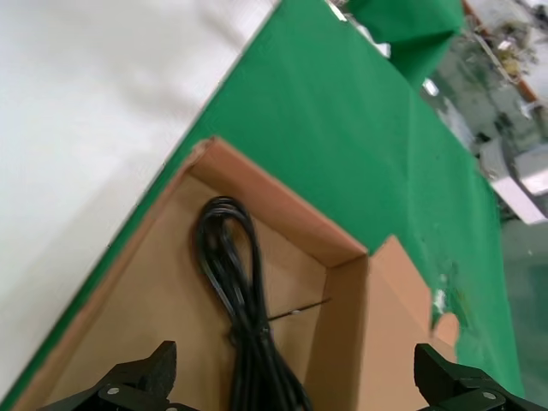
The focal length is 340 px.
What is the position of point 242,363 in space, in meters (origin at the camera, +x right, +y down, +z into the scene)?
(-0.023, 0.108, 0.232)

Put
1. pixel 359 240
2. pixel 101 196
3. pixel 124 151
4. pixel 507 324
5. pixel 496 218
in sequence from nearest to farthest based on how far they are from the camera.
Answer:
1. pixel 101 196
2. pixel 124 151
3. pixel 359 240
4. pixel 507 324
5. pixel 496 218

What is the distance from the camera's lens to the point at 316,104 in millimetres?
443

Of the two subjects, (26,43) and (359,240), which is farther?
(359,240)

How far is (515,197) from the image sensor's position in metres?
2.486

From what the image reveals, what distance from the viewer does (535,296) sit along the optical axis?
270.2 centimetres

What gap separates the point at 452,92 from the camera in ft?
11.479

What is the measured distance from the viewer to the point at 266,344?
227 mm

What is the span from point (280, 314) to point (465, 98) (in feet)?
13.559

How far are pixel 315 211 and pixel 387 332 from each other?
0.129 m

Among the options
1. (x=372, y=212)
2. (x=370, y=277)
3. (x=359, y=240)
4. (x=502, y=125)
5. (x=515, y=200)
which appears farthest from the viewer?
(x=502, y=125)

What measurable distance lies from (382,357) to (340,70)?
0.414 m

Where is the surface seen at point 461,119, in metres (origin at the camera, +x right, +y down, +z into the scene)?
(1.880, -0.892, 3.360)

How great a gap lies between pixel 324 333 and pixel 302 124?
240mm

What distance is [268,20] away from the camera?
447mm

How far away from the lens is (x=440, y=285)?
18.22 inches

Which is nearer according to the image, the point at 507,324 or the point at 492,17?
the point at 507,324

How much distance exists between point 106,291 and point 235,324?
0.289 feet

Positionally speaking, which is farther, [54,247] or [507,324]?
[507,324]

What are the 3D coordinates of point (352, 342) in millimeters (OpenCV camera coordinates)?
(62, 109, 270)

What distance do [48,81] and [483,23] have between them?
515.5cm

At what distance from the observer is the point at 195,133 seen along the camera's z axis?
0.301 meters

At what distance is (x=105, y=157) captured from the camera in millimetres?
241
